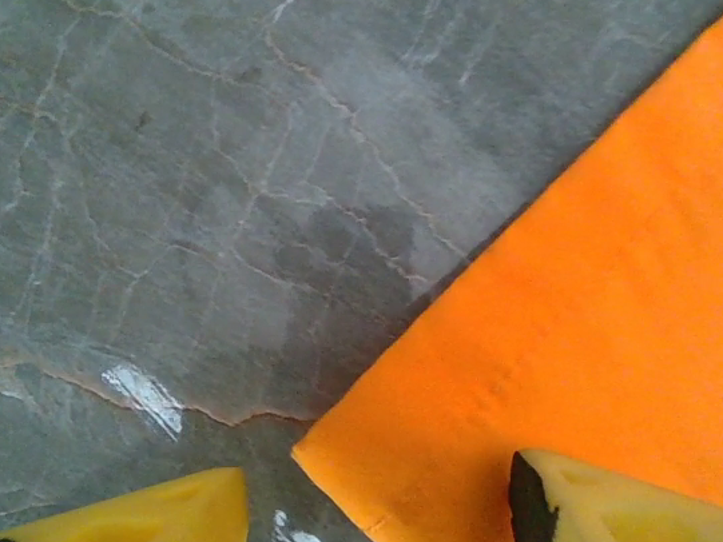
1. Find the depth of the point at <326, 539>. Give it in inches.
4.3 inches
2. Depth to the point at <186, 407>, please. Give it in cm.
10.7 centimetres
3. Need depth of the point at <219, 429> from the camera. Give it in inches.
4.2 inches
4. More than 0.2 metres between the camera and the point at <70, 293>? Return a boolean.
false
